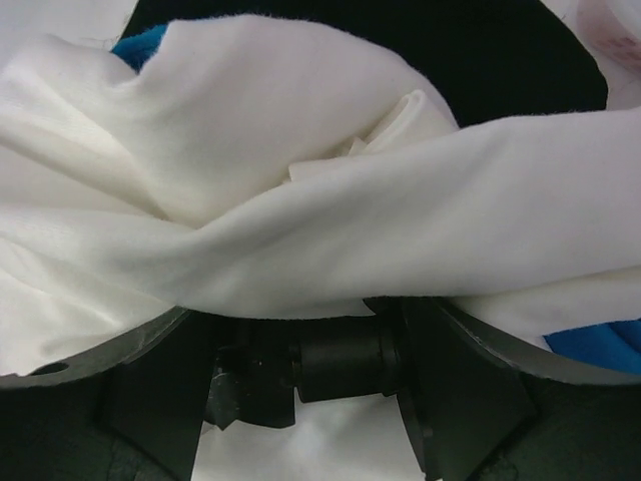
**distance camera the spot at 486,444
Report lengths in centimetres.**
8.1 centimetres.

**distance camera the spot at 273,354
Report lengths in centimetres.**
11.8 centimetres.

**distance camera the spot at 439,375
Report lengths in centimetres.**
10.9 centimetres.

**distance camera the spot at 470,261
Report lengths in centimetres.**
9.5 centimetres.

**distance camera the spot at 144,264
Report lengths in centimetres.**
10.0 centimetres.

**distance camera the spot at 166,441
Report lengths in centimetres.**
9.6 centimetres.

